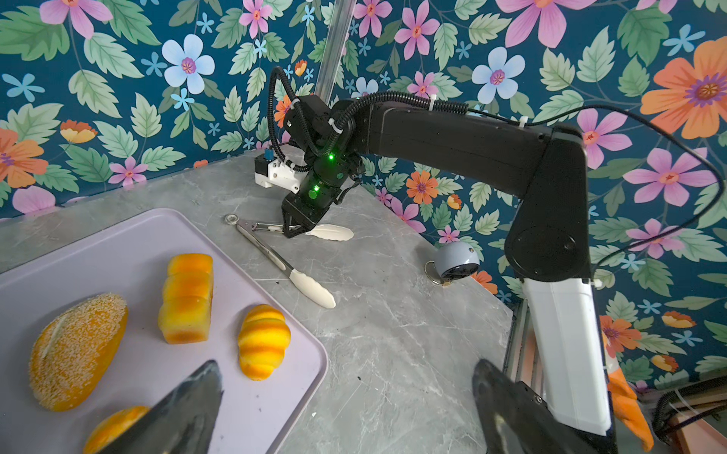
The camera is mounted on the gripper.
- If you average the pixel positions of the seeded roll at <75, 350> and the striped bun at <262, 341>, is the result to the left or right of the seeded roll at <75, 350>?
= right
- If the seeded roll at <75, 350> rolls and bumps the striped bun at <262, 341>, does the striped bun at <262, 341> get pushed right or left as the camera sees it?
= right
